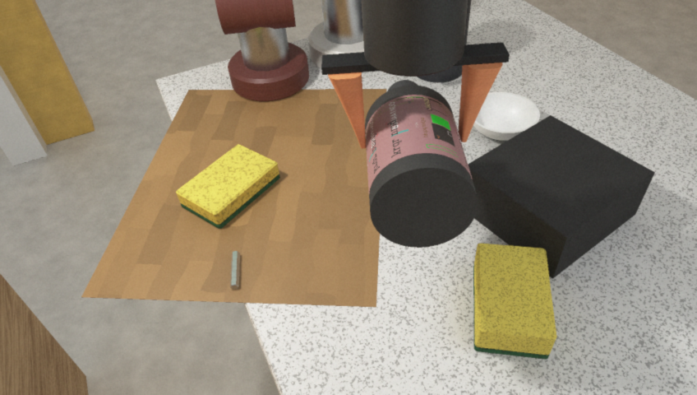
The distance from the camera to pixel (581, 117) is 65.8 cm.
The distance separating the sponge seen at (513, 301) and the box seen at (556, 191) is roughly 11.9 cm.
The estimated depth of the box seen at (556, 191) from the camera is 48.7 cm.
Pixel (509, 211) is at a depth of 49.5 cm.
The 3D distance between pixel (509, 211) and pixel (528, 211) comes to 2.4 cm.
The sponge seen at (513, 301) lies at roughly 43.5 cm from the camera.
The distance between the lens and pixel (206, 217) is 55.7 cm.
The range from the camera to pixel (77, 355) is 116.8 cm.
